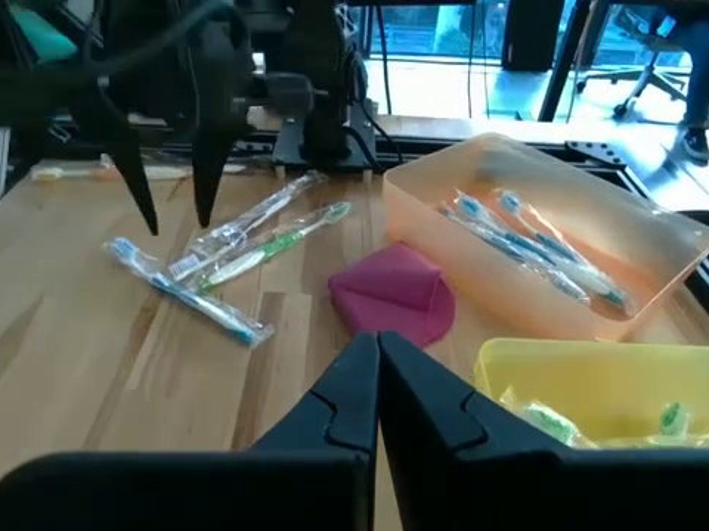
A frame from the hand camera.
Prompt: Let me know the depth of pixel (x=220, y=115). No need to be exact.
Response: ~27 cm

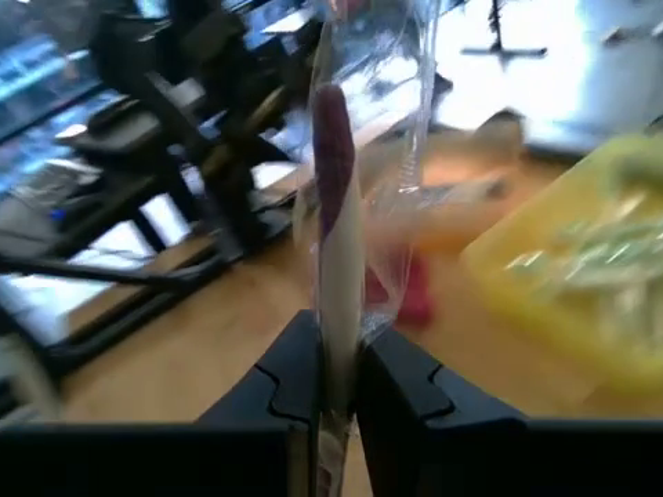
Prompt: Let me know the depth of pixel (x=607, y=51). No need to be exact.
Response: ~284 cm

